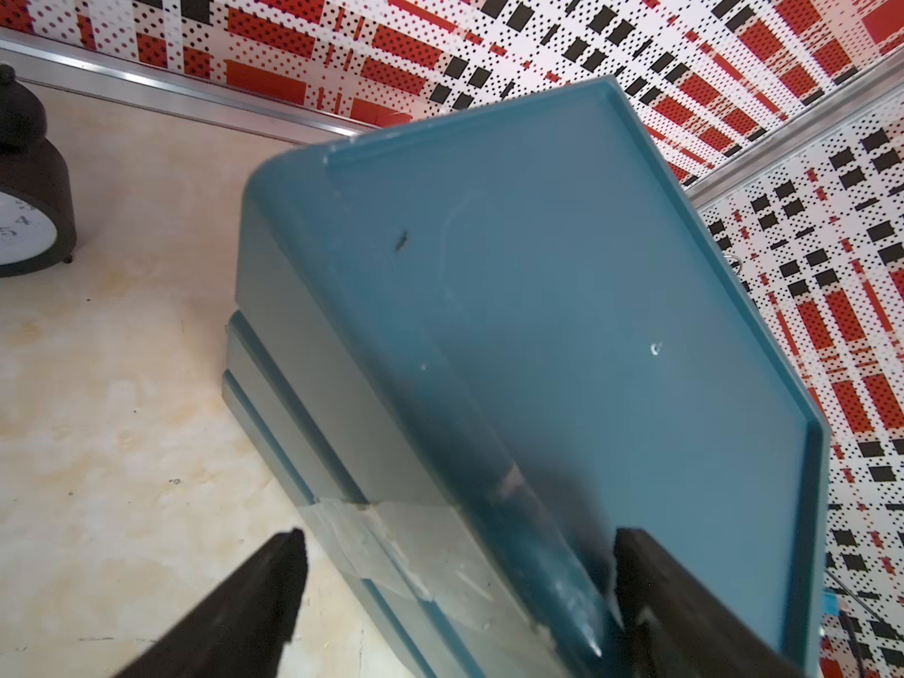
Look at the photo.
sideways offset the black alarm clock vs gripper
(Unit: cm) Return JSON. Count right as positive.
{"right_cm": -23}
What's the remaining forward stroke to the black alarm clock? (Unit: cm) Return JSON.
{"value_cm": 14}
